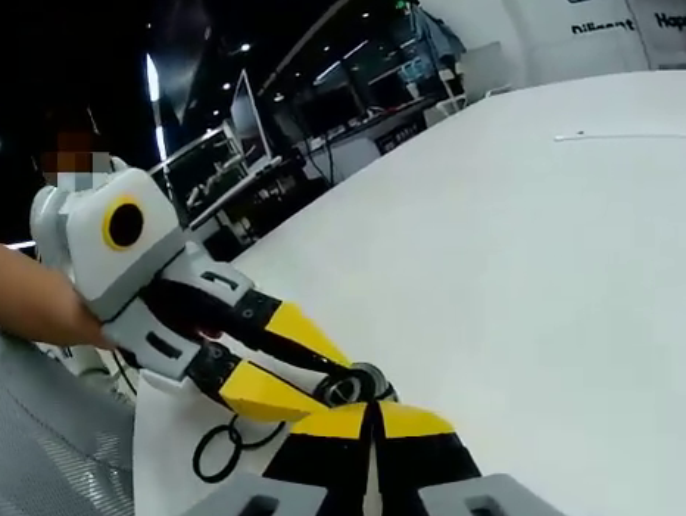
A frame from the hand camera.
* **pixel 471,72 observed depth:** 1854 mm
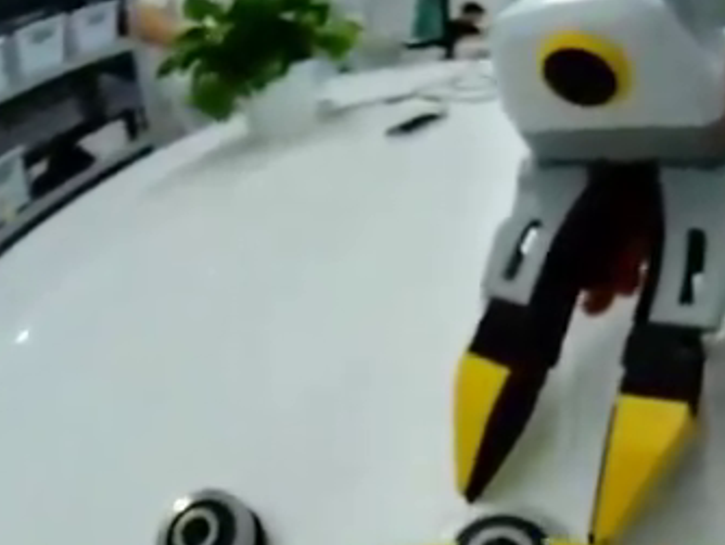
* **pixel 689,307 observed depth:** 106 mm
